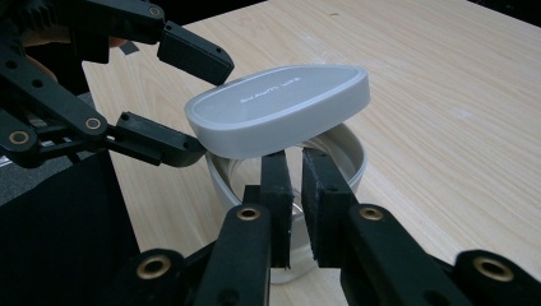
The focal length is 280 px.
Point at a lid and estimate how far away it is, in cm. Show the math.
Pixel: (273, 102)
Edge pixels: (197, 135), (366, 78)
Size in the image = √((366 − 197)² + (135 − 78)²) = 178 px
Physical size ≈ 7.8 cm
Distance = focal length × physical size / size in the image = 280 × 7.8 / 178 = 12.3 cm
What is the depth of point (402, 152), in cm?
26.8
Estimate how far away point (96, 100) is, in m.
0.332
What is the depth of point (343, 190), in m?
0.077
